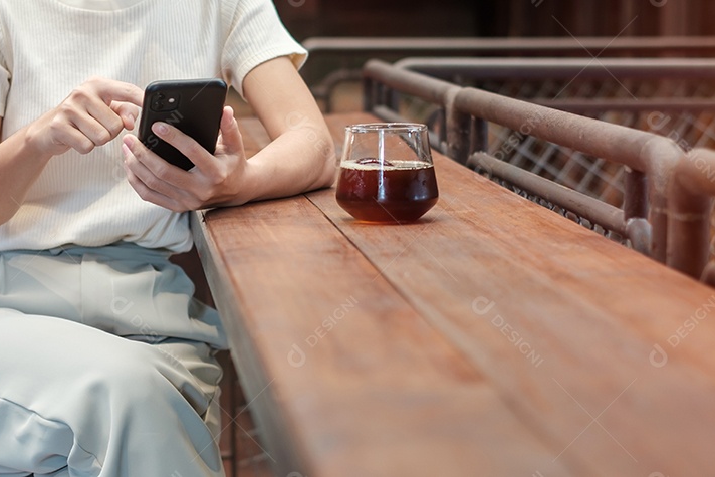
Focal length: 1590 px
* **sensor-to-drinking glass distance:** 1.51 m
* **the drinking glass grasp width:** 0.09 m
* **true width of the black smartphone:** 0.09 m
